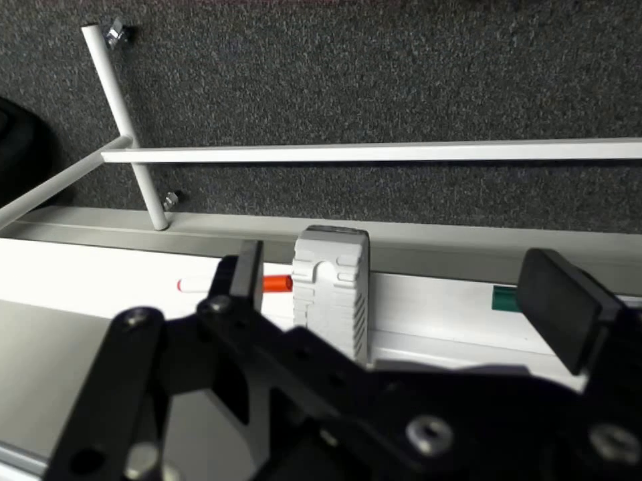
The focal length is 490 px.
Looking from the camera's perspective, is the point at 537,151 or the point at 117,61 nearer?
the point at 537,151

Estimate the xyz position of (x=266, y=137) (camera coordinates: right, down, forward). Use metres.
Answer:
(-0.138, -0.258, 1.222)

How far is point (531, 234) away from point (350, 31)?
0.593m

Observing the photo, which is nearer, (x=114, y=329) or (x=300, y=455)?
(x=300, y=455)

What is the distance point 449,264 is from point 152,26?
34.64 inches

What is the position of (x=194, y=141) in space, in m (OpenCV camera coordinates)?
(-0.338, -0.263, 1.282)

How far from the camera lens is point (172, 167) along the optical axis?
1337 mm

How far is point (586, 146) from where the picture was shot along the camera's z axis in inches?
30.97

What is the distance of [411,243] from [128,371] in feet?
3.641

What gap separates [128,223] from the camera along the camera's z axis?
55.10 inches

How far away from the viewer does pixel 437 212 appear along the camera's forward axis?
1197 mm

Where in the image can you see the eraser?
(326,283)

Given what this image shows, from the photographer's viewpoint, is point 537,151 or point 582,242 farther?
point 582,242

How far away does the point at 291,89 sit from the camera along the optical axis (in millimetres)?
1135

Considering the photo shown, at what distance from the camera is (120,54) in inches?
46.98

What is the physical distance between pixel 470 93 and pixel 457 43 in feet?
0.339

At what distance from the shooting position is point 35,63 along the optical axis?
1257 mm

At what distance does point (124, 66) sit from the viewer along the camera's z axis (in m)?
1.210
